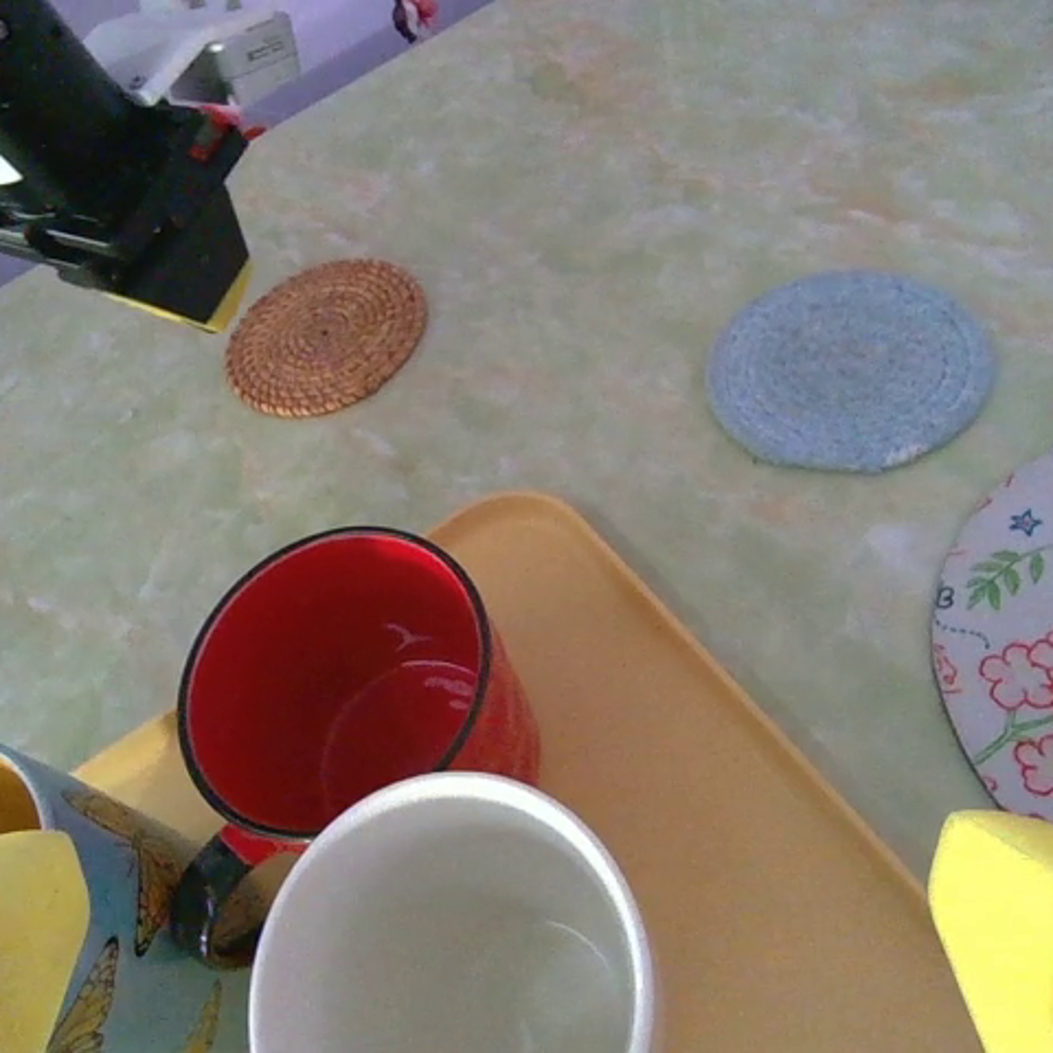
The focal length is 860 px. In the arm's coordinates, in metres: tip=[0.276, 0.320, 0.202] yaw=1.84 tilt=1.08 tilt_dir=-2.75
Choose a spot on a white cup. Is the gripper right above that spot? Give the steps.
White cup: at (453, 924)
Spot straight below the gripper: (655, 1035)
Gap right in the image ≈ -0.049 m
Gap up in the image ≈ 0.025 m
Image right, in the arm's axes = (cos(yaw), sin(yaw)) = (cos(1.84), sin(1.84)) = (-0.266, 0.964)
Image up, in the arm's axes = (-sin(yaw), cos(yaw)) = (-0.964, -0.266)
Move = gap right × image right + gap up × image up = -0.049 × (-0.266, 0.964) + 0.025 × (-0.964, -0.266) = (-0.011, -0.054) m
Goal = tip + move = (0.276, 0.320) + (-0.011, -0.054) = (0.265, 0.266) m
Distance to move = √((-0.011)² + (-0.054)²) = 0.055 m
Lined up (within 0.02 m)? 0.055 ≥ 0.02, so no
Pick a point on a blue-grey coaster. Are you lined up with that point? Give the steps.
Blue-grey coaster: at (850, 369)
Spot straight below the gripper: (655, 1035)
Gap right in the image ≈ 0.106 m
Gap up in the image ≈ 0.226 m
Image right, in the arm's axes = (cos(yaw), sin(yaw)) = (cos(1.84), sin(1.84)) = (-0.266, 0.964)
Image up, in the arm's axes = (-sin(yaw), cos(yaw)) = (-0.964, -0.266)
Move = gap right × image right + gap up × image up = 0.106 × (-0.266, 0.964) + 0.226 × (-0.964, -0.266) = (-0.246, 0.042) m
Goal = tip + move = (0.276, 0.320) + (-0.246, 0.042) = (0.030, 0.362) m
Distance to move = √((-0.246)² + 0.042²) = 0.250 m
Lined up (within 0.02 m)? 0.250 ≥ 0.02, so no
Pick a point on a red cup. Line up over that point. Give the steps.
Red cup: at (343, 678)
Spot straight below the gripper: (655, 1035)
Gap right in the image ≈ -0.092 m
Gap up in the image ≈ 0.109 m
Image right, in the arm's axes = (cos(yaw), sin(yaw)) = (cos(1.84), sin(1.84)) = (-0.266, 0.964)
Image up, in the arm's axes = (-sin(yaw), cos(yaw)) = (-0.964, -0.266)
Move = gap right × image right + gap up × image up = -0.092 × (-0.266, 0.964) + 0.109 × (-0.964, -0.266) = (-0.081, -0.118) m
Goal = tip + move = (0.276, 0.320) + (-0.081, -0.118) = (0.195, 0.202) m
Distance to move = √((-0.081)² + (-0.118)²) = 0.143 m
Lined up to begin with (within 0.02 m)? 0.143 ≥ 0.02, so no
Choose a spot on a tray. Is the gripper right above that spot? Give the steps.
Tray: at (705, 744)
Spot straight below the gripper: (655, 1035)
Gap right in the image ≈ 0.025 m
Gap up in the image ≈ 0.081 m
Image right, in the arm's axes = (cos(yaw), sin(yaw)) = (cos(1.84), sin(1.84)) = (-0.266, 0.964)
Image up, in the arm's axes = (-sin(yaw), cos(yaw)) = (-0.964, -0.266)
Move = gap right × image right + gap up × image up = 0.025 × (-0.266, 0.964) + 0.081 × (-0.964, -0.266) = (-0.085, 0.003) m
Goal = tip + move = (0.276, 0.320) + (-0.085, 0.003) = (0.191, 0.323) m
Distance to move = √((-0.085)² + 0.003²) = 0.085 m
Lined up (within 0.02 m)? 0.085 ≥ 0.02, so no
